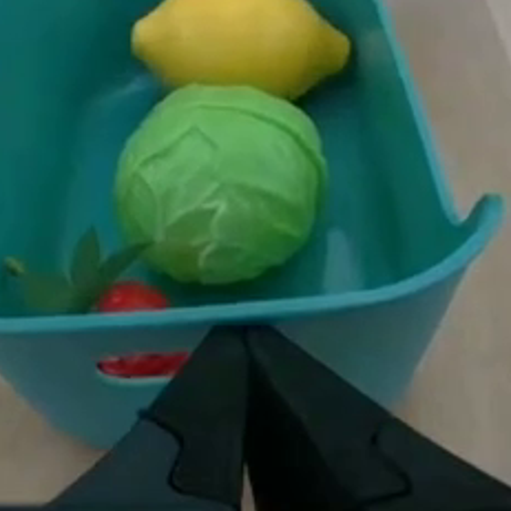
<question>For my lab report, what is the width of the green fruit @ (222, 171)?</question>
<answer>2.0 inches</answer>
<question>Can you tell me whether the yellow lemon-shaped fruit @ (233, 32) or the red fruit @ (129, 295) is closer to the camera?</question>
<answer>the red fruit</answer>
